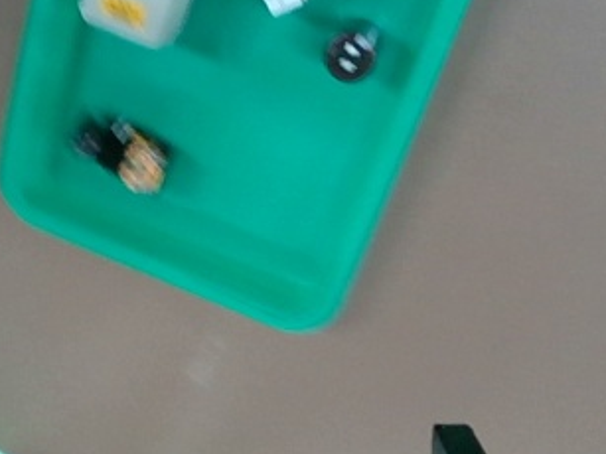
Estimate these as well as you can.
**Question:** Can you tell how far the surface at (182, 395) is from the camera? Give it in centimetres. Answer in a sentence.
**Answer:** Relative to the camera, the surface at (182, 395) sits at a depth of 63.1 centimetres.

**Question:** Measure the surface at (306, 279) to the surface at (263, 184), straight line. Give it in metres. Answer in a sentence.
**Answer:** The distance separating the surface at (306, 279) and the surface at (263, 184) is roughly 0.077 metres.

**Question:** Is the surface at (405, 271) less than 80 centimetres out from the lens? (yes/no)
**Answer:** yes

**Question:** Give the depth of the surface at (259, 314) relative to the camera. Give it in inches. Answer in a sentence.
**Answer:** From where the picture was taken, the surface at (259, 314) is about 21.9 inches away.

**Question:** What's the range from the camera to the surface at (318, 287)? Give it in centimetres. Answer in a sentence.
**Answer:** Seen from the camera, the surface at (318, 287) lies at a depth of 54.6 centimetres.

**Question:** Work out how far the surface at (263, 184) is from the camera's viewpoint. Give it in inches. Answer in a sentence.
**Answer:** Relative to the camera, the surface at (263, 184) sits at a depth of 21.1 inches.

